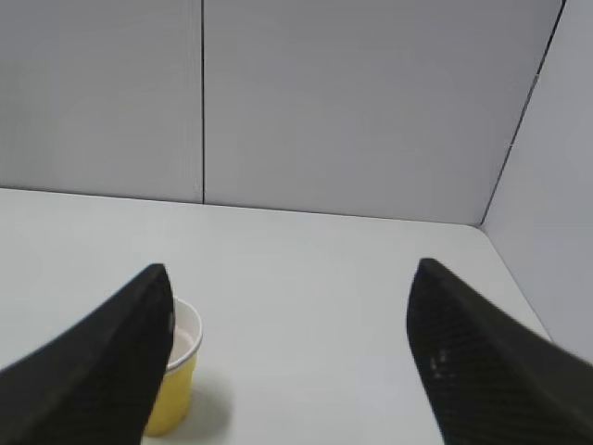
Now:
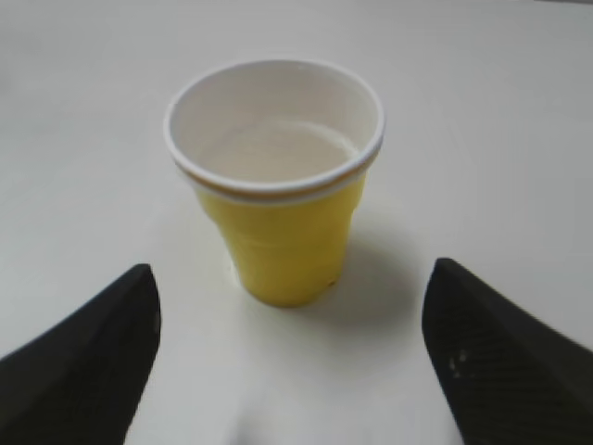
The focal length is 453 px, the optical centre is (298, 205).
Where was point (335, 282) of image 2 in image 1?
[185, 415]
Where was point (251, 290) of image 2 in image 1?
hidden
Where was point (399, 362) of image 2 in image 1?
out of view
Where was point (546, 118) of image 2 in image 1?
[304, 297]
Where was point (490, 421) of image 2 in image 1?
on the gripper
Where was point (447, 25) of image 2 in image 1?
[252, 236]
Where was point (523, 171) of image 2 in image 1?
[290, 331]
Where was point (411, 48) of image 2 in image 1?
[230, 253]
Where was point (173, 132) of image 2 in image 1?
hidden
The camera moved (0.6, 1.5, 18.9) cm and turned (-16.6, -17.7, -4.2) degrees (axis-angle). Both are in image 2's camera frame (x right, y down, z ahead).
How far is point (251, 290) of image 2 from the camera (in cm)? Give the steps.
Match in image 1: hidden, so can't triangulate
Depth by eye ≈ 19.0 cm
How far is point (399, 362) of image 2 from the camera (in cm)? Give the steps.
Match in image 1: out of view, so can't triangulate
Depth by eye ≈ 17.1 cm
